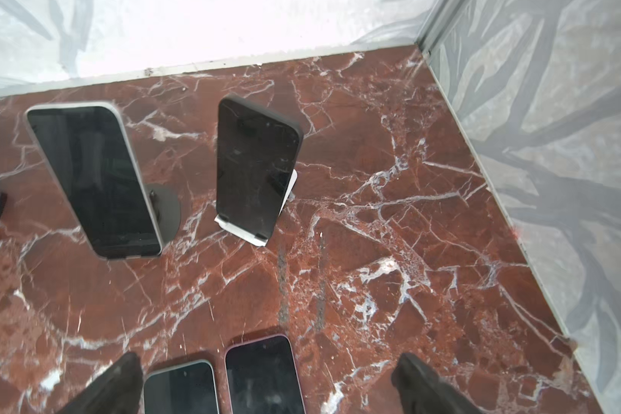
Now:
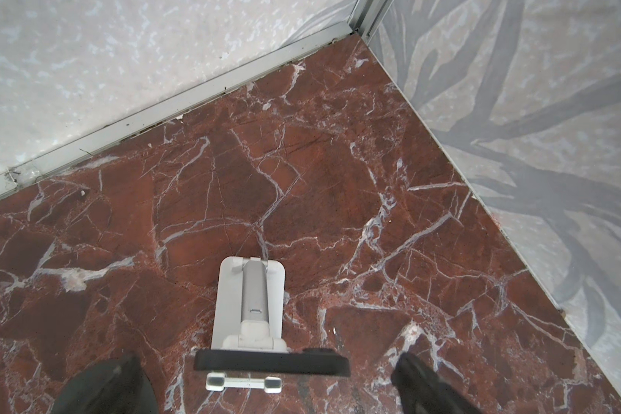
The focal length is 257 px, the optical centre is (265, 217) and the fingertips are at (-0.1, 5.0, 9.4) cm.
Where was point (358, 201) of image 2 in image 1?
[374, 156]
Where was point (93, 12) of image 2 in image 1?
out of view
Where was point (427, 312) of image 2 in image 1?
[409, 256]
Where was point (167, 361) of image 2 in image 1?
[195, 201]
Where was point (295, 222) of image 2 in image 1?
[317, 152]
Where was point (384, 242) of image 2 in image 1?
[386, 191]
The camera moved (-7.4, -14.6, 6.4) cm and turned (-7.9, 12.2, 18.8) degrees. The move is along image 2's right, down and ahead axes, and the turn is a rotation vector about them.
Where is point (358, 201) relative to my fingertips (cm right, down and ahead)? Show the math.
In image 1: (374, 156)
Lens distortion: small
Corrected for the turn = (374, 156) rotated by (7.9, -12.2, -18.8) degrees = (288, 99)
Parallax in y = 99 − 201 = -102 px
Pixels from centre = 99 − 217 = -118 px
Depth = (focal length × move down − pixels from centre × move ahead) / parallax = (257 × (-14.6) − (-118) × 6.4) / (-102) = (-3752.2 − (-755.2)) / (-102) = -2997 / (-102) = 29.4 cm
Right of the camera = (x − centre x) × depth / focal length = (358 − 265) × 29.4 / 257 = 10.6 cm
Down from the camera = (y − centre y) × depth / focal length = (201 − 217) × 29.4 / 257 = -1.8 cm
From the fingertips = (right, down, depth) − fingertips = (10.6, -1.8, 29.4) − (-0.1, 5.0, 9.4) = (10.7, -6.8, 20.0) cm
Would closing now pinch that exact spot? no
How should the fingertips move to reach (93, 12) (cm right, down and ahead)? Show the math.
In image 1: out of view, so can't triangulate
Depth ≈ 20.5 cm
Right of the camera ≈ -13.7 cm
Down from the camera ≈ -15.4 cm
From the fingertips = (right, down, depth) − fingertips = (-13.7, -15.4, 20.5) − (-0.1, 5.0, 9.4) = (-13.6, -20.4, 11.1) cm
Would closing now pinch that exact spot? no
